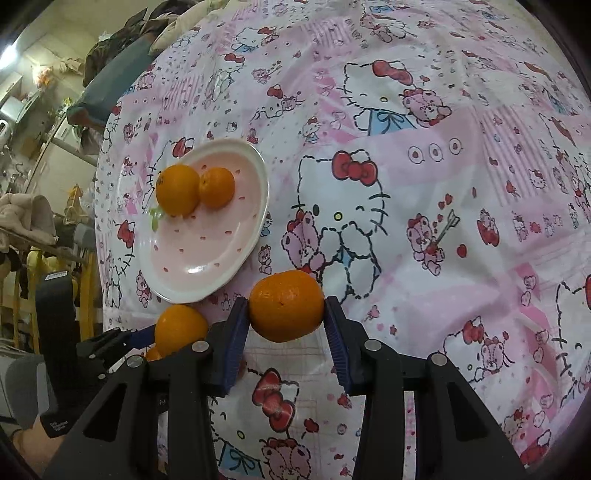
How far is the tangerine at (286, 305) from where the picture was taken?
That's 109mm.
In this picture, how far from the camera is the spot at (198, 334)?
Roughly 188mm from the viewpoint.
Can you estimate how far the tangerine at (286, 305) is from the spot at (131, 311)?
It comes to 265mm.
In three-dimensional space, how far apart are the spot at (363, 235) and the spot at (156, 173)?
Roughly 330mm.
